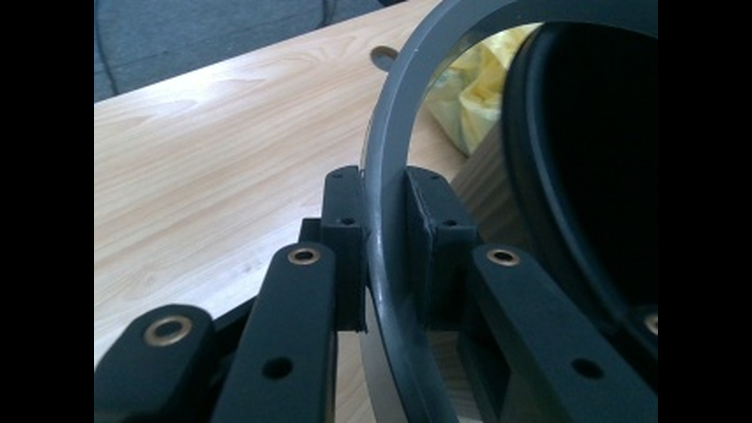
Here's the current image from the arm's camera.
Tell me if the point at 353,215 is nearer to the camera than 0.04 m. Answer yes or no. no
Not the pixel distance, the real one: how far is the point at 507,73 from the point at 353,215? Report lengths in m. 0.121 m
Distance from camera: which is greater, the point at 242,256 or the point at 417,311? the point at 242,256
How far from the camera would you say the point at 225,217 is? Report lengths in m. 0.373 m
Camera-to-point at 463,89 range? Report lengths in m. 0.439 m
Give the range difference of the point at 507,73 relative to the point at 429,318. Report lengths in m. 0.082 m
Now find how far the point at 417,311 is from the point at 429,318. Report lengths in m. 0.004 m
